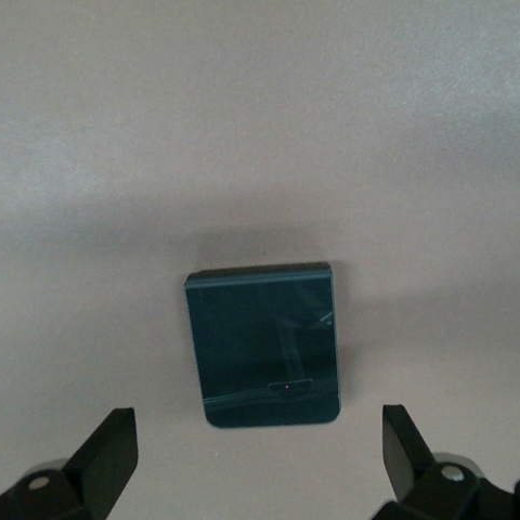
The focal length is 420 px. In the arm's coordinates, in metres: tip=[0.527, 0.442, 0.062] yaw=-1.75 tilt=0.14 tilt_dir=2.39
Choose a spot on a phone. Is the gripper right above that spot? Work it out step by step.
Phone: at (263, 347)
Spot straight below the gripper: (271, 361)
Gap right in the image ≈ -0.003 m
Gap up in the image ≈ 0.008 m
Image right, in the arm's axes = (cos(yaw), sin(yaw)) = (cos(-1.75), sin(-1.75)) = (-0.178, -0.984)
Image up, in the arm's axes = (-sin(yaw), cos(yaw)) = (0.984, -0.178)
Move = gap right × image right + gap up × image up = -0.003 × (-0.178, -0.984) + 0.008 × (0.984, -0.178) = (0.008, 0.002) m
New position = tip + move = (0.527, 0.442) + (0.008, 0.002) = (0.535, 0.444) m
Length of the move = √(0.008² + 0.002²) = 0.008 m
Lined up (within 0.02 m)? 0.008 < 0.02, so yes
